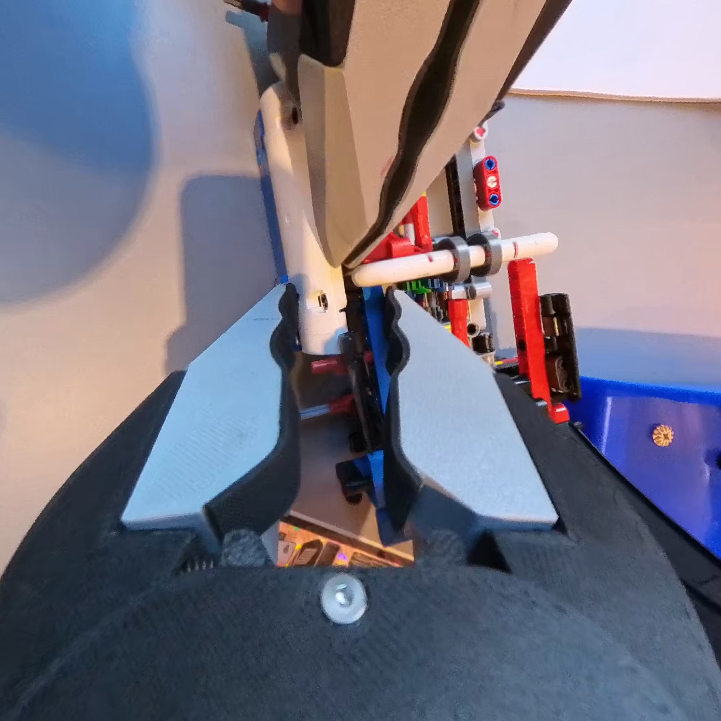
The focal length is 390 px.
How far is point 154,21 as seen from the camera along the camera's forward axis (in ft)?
0.481

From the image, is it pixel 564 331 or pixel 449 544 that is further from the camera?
pixel 564 331

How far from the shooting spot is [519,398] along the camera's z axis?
9.0 centimetres

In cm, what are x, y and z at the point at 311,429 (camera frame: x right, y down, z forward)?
(-2.5, 3.3, 19.3)

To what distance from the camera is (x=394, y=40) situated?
7.8 cm

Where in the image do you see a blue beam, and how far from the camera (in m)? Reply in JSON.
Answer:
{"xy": [372, 319], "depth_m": 0.142}

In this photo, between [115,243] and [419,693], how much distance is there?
180mm

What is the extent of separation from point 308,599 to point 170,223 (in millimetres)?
162

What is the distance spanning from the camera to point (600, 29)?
0.648ft

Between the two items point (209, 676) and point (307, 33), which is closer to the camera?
point (209, 676)

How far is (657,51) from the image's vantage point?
0.208 metres

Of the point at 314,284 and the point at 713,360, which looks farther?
the point at 713,360

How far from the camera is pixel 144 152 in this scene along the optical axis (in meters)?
0.154

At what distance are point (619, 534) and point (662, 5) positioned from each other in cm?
28.7

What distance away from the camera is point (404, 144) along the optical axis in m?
0.109

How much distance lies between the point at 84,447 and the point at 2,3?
0.180m

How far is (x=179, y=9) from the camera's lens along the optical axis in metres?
0.148

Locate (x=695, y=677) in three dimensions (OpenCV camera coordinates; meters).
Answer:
(0.040, 0.038, 0.052)
